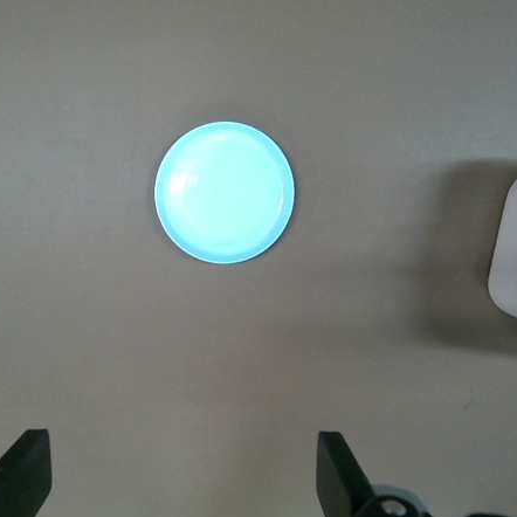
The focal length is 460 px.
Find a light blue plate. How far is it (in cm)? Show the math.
Pixel: (225, 180)
Edge pixels: (154, 192), (294, 192)
Apparent size = 294 − 154 = 140 px
True size ≈ 18.6 cm
Distance from the camera = focal length × true size ÷ apparent size = 460 × 18.6 ÷ 140 = 61.1 cm
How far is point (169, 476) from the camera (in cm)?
69.3
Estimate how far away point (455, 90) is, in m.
0.581
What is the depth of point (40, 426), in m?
0.693
